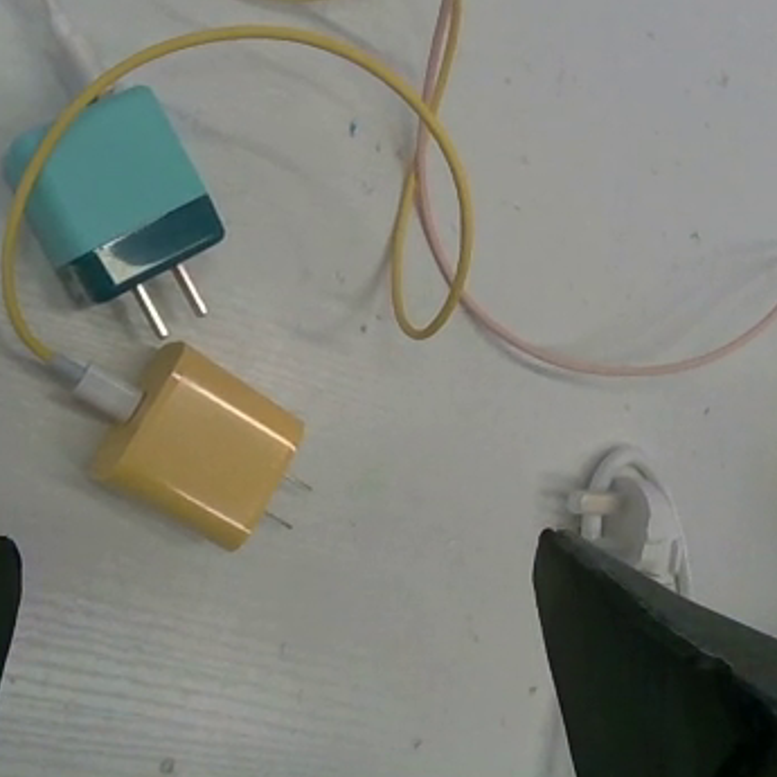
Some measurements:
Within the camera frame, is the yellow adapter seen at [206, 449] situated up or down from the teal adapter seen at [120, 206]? down
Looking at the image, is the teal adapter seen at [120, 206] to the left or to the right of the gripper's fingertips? left
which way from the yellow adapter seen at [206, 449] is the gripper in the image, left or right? right
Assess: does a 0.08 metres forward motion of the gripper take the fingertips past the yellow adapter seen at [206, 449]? yes
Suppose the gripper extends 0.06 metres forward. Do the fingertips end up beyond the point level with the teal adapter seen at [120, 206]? no
